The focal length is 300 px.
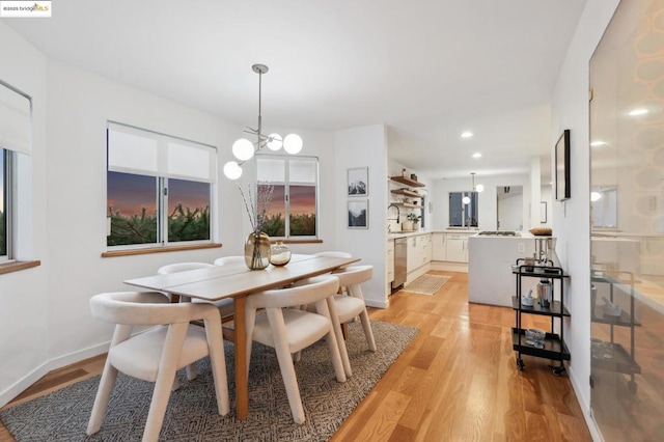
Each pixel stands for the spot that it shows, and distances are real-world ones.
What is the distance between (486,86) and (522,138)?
2.34m

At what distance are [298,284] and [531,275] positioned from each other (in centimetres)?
195

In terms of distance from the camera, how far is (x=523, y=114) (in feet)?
12.1

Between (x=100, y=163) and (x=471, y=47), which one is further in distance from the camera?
(x=100, y=163)

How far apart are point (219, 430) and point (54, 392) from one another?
1355mm

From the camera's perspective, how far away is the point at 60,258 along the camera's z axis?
2502 mm

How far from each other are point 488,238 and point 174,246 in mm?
4225

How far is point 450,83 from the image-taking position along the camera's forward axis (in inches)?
113

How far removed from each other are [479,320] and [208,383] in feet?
10.1

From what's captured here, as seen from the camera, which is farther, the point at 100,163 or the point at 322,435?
the point at 100,163

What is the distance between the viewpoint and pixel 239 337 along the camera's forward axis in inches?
71.1

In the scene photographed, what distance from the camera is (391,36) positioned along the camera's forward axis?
214 centimetres

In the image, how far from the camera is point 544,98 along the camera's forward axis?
3205mm

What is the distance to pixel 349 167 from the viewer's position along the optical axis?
14.5 ft

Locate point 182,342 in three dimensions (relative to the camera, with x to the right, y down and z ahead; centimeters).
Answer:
(-80, 65, 158)

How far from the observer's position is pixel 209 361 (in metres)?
2.56

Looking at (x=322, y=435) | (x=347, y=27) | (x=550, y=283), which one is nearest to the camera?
(x=322, y=435)

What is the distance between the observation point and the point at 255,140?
441cm

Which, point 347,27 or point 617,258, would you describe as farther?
point 347,27

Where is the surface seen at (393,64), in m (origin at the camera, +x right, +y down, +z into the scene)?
(0.53, -1.33, 2.53)

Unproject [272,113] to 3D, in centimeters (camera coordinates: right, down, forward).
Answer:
(-76, -136, 376)

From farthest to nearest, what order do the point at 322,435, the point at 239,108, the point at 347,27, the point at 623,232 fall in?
the point at 239,108 → the point at 347,27 → the point at 322,435 → the point at 623,232

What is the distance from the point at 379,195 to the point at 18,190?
3609mm
